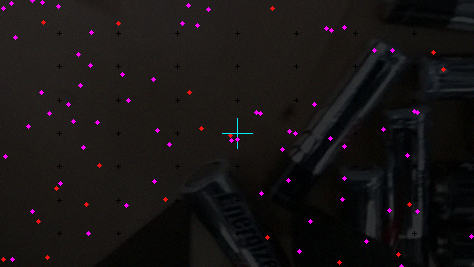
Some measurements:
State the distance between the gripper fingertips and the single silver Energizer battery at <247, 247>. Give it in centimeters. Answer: 1.5 centimeters.
